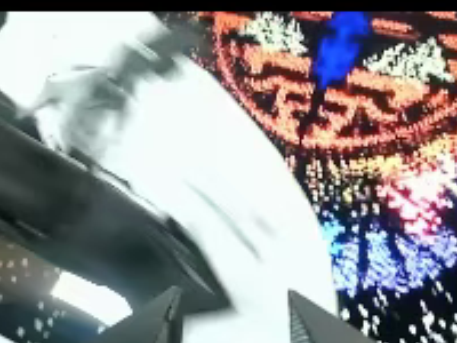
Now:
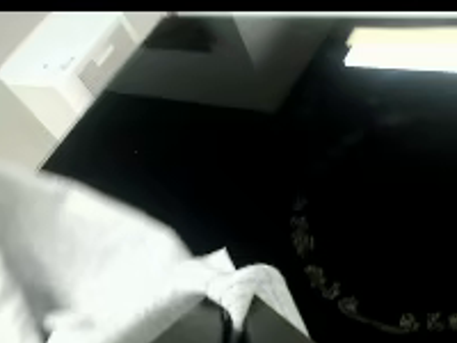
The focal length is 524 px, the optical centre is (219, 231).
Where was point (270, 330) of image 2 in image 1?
on the gripper
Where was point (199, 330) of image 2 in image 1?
on the gripper
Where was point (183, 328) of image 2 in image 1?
on the gripper
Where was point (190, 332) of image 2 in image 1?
on the gripper
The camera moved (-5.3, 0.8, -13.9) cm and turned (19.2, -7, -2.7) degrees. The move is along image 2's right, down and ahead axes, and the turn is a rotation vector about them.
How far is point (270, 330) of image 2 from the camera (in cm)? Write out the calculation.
In image 1: it moves with the camera, so can't triangulate
Estimated depth: about 15.6 cm
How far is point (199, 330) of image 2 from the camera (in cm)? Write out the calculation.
In image 1: it moves with the camera, so can't triangulate
Estimated depth: about 15.4 cm
